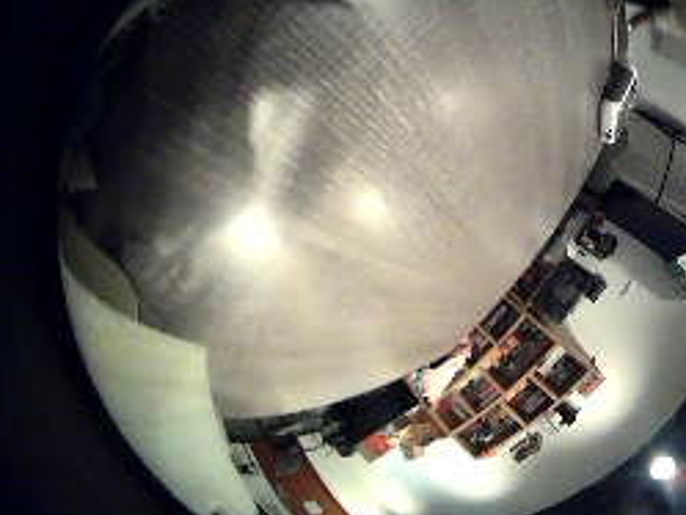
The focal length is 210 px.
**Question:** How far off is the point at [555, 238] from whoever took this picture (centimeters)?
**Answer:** 123.7

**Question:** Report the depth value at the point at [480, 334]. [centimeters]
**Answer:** 161.4

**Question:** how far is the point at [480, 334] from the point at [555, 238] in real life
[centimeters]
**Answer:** 120.9

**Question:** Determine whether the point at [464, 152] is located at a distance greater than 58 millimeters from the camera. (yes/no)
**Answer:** yes

